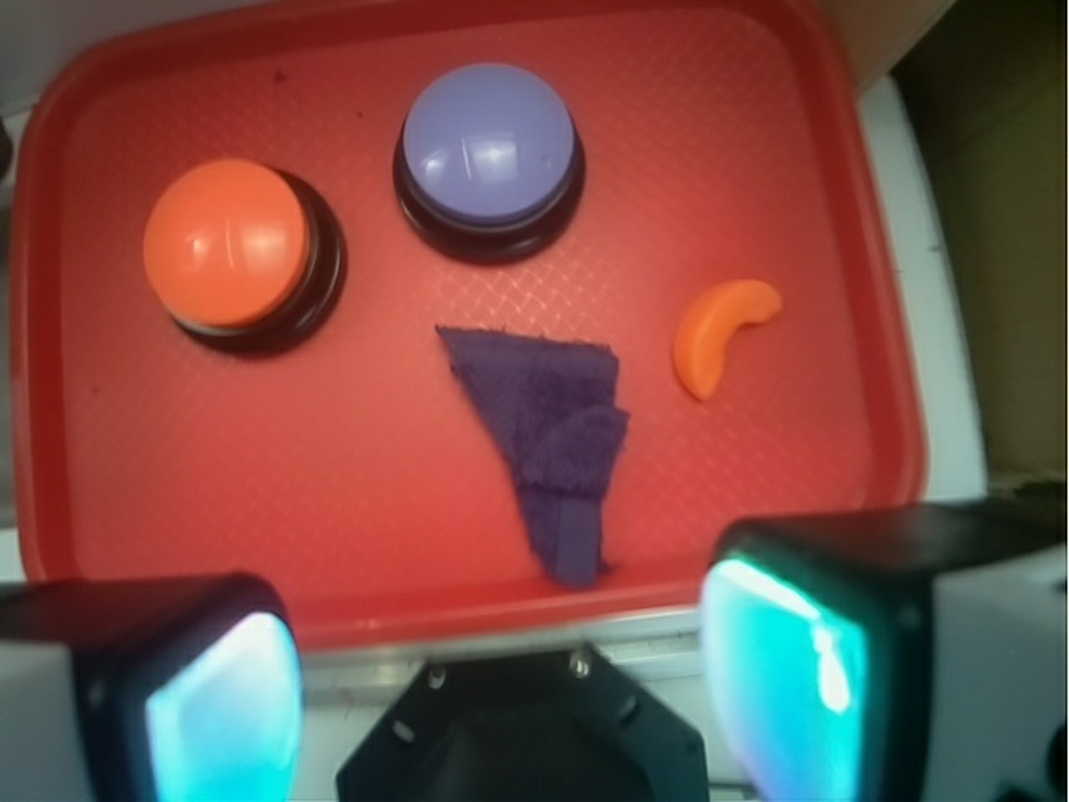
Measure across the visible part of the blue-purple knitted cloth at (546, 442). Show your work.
True size ≈ 5.5 cm
Edge pixels: (505, 461), (621, 408)
Size in pixels = √((621 − 505)² + (461 − 408)²) = 128 px
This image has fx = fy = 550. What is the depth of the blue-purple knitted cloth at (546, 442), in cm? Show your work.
Distance from the camera = focal length × true size / size in pixels = 550 × 5.5 / 128 = 23.6 cm
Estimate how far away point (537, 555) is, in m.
0.25
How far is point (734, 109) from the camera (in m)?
0.27
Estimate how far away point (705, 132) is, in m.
0.27
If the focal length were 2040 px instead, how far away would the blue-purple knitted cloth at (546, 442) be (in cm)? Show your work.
Distance from the camera = focal length × true size / size in pixels = 2040 × 5.5 / 128 = 87.7 cm
